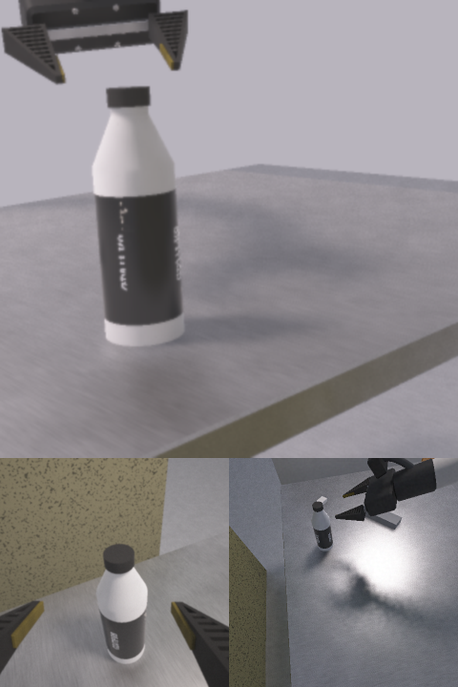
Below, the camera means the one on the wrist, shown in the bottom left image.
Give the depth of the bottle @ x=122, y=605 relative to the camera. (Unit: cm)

Looking through the camera, the bottle @ x=122, y=605 is about 19.5 centimetres away.

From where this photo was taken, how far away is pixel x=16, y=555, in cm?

Seen from the camera, pixel x=16, y=555 lies at a depth of 68.5 centimetres.

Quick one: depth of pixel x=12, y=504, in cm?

Measured from the camera, pixel x=12, y=504 is 57.2 centimetres away.

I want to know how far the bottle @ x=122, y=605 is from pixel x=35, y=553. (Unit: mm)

The bottle @ x=122, y=605 and pixel x=35, y=553 sit about 606 millimetres from each other.

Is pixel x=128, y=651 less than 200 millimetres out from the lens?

no

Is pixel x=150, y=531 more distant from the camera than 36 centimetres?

yes

